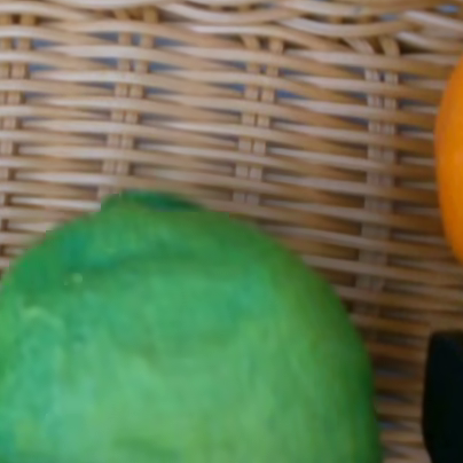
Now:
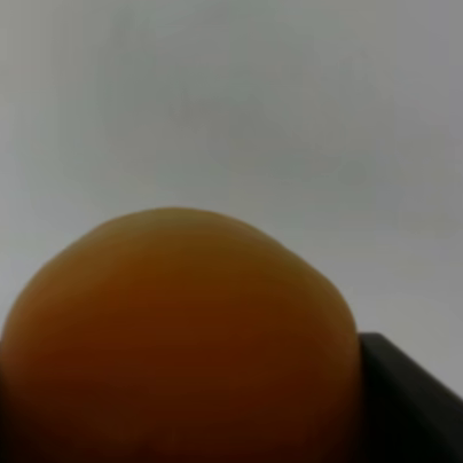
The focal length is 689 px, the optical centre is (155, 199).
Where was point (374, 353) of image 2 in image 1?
on the gripper
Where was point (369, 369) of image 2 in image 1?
on the gripper
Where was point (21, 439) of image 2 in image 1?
on the gripper
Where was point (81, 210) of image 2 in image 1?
out of view
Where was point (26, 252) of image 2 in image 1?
out of view
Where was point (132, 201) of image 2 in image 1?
out of view
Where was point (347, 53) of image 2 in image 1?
out of view
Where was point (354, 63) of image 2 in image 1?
out of view
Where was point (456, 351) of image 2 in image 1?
out of view
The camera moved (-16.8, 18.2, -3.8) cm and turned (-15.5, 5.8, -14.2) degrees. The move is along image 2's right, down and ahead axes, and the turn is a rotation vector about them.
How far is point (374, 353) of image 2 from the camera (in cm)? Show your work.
In image 1: it moves with the camera, so can't triangulate
Depth ~ 10.6 cm
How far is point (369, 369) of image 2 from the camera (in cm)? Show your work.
In image 1: it moves with the camera, so can't triangulate
Depth ~ 10.4 cm
